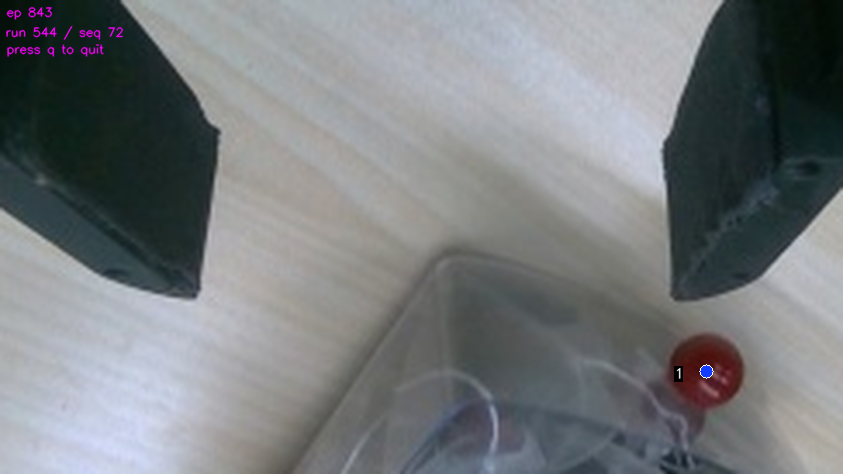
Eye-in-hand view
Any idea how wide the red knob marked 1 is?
Approx. 1.7 centimeters.

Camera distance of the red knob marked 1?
Approx. 17.2 centimeters.

